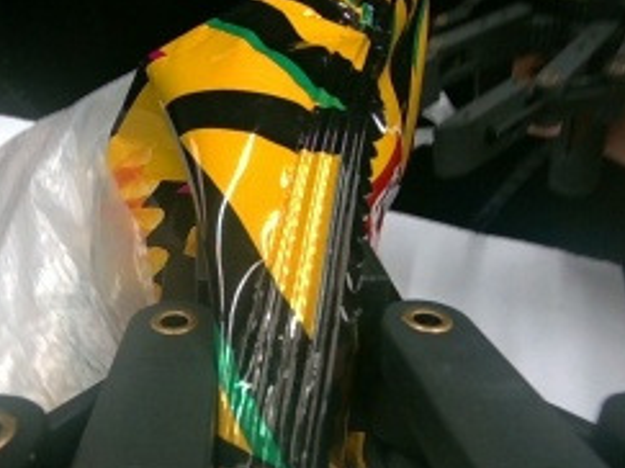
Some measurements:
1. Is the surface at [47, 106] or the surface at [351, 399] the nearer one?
surface at [351, 399]
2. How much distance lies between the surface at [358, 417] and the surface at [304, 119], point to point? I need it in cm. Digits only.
5
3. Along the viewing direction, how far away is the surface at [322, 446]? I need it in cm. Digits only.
8
